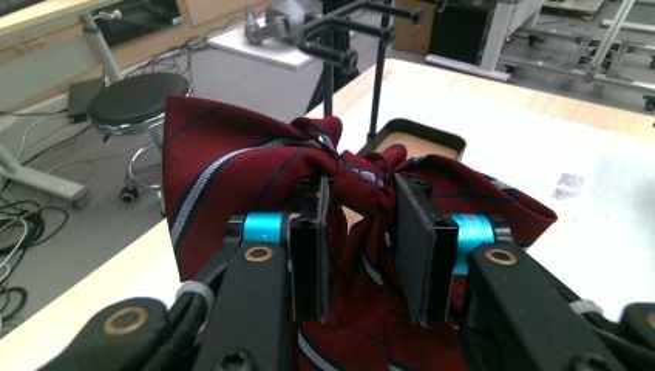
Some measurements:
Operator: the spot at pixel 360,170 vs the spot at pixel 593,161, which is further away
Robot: The spot at pixel 593,161
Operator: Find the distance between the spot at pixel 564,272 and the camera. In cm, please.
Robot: About 29.4 centimeters
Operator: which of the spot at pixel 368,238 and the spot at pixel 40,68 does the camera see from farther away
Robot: The spot at pixel 40,68
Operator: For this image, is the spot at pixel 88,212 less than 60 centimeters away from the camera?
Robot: No
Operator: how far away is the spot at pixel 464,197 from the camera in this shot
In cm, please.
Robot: About 9.2 centimeters
